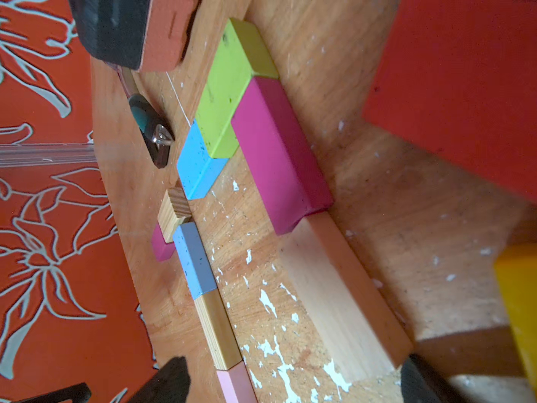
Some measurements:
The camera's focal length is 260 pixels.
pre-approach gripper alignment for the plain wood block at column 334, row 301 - 0.6 in to the right, 0.7 in up.
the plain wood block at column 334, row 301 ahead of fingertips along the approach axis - 0.6 in.
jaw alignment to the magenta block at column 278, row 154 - 0.3 in to the left, 2.5 in up.
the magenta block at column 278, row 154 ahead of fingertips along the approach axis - 1.8 in.
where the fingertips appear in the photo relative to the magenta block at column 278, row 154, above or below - Below.
